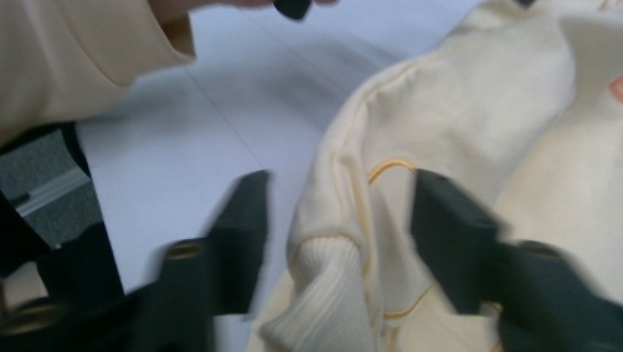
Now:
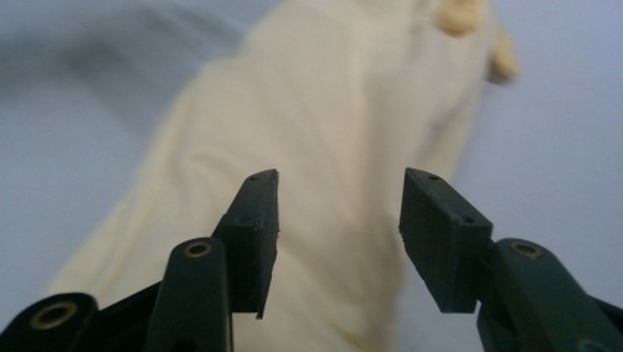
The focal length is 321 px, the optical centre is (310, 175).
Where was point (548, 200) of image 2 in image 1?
out of view
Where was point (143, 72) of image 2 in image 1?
[292, 108]
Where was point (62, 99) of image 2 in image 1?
[222, 129]
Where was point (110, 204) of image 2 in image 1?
[282, 239]
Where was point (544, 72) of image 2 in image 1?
out of view
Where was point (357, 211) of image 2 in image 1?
hidden
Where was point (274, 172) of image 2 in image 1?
on the gripper
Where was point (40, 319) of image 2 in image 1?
on the gripper
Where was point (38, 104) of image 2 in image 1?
[202, 134]
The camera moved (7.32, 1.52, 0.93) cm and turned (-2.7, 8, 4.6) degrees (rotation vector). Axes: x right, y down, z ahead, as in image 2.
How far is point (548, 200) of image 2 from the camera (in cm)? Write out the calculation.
In image 1: out of view, so can't triangulate
Depth ≈ 16.7 cm
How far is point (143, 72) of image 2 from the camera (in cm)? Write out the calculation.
In image 1: (292, 108)
Lens distortion: small
Without the rotation = (292, 108) rotated by (2.7, -8, -4.6) degrees = (240, 94)
Disparity in x = 240 - 143 = 97 px
Pixels from centre = 240 - 310 = -70 px
Depth = (focal length · move right - pixels from centre · move ahead) / disparity = (321 · 7.32 - (-70) · 0.93) / 97 = (2349.72 - (-65.1)) / 97 = 2414.82 / 97 = 24.9 cm
